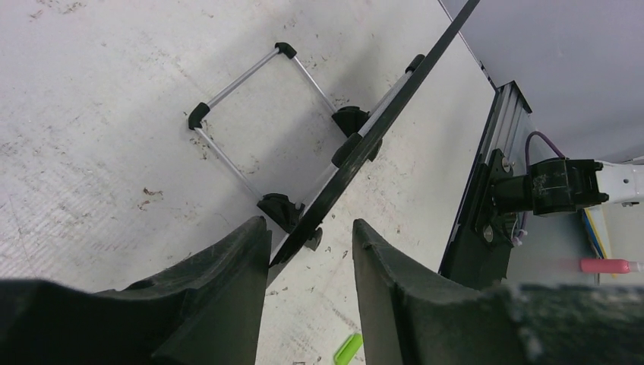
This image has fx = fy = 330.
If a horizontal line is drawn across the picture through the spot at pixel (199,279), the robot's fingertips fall above it.
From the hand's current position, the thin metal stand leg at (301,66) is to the left.
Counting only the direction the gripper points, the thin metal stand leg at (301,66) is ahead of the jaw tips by 261 millimetres.
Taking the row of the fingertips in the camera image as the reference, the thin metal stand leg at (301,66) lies above it.
